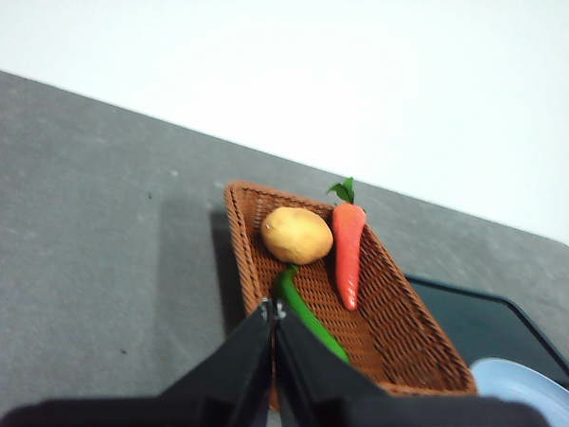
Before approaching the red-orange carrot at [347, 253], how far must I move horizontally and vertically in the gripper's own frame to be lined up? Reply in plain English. The sideways and vertical offset from the gripper's axis to the red-orange carrot at [347, 253] is 3.3 in to the right and 4.8 in down.
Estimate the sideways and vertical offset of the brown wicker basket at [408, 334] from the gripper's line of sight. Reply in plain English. 5.0 in to the right and 6.5 in down.
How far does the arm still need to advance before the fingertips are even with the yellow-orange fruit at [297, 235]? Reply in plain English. About 12.1 in, forward only.
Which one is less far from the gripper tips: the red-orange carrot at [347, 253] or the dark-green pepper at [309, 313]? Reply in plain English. The dark-green pepper is the closer one.
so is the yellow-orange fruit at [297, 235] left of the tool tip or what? no
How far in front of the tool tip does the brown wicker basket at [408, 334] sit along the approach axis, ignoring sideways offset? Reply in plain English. 9.1 in in the pointing direction.
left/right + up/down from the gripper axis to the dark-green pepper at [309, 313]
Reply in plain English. To center the dark-green pepper at [309, 313] on the tool axis, the gripper moves 1.2 in to the right and 5.2 in down.
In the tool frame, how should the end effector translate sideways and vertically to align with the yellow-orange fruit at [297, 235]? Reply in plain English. It's 1.0 in to the right and 3.7 in down.
